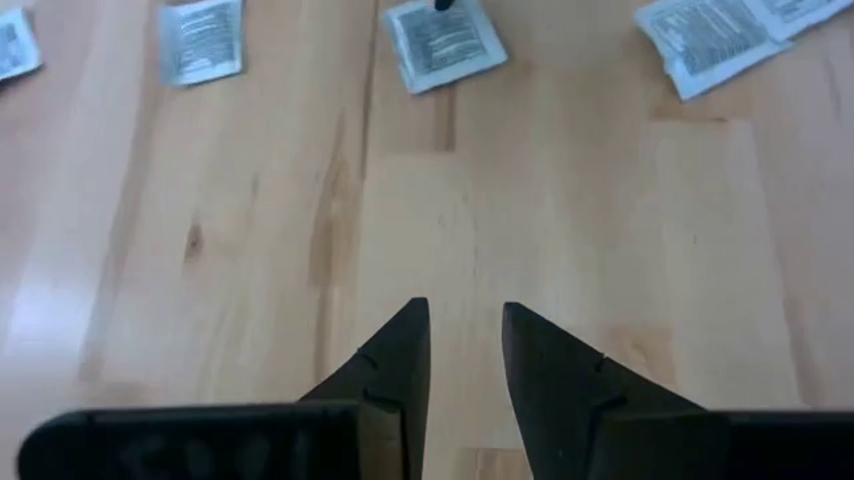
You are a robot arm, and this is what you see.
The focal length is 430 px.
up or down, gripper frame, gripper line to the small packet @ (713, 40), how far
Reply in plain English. The end-effector-frame vertical offset from the gripper line to the small packet @ (713, 40) comes out to 3.0 inches up.
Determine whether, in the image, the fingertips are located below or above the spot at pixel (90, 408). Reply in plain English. In the image, the fingertips are above the spot at pixel (90, 408).
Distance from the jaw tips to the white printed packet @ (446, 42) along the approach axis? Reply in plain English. Looking down the gripper's axis, the fingertips are behind the white printed packet @ (446, 42) by 5.6 inches.
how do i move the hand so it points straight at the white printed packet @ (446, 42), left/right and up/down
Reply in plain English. To point right at the white printed packet @ (446, 42), I need to shift 0.1 inches to the left and 3.0 inches up.
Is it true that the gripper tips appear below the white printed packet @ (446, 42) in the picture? Yes.
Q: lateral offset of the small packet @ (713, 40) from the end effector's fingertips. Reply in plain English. To line the gripper up with the small packet @ (713, 40), it needs to move 4.7 inches to the right.
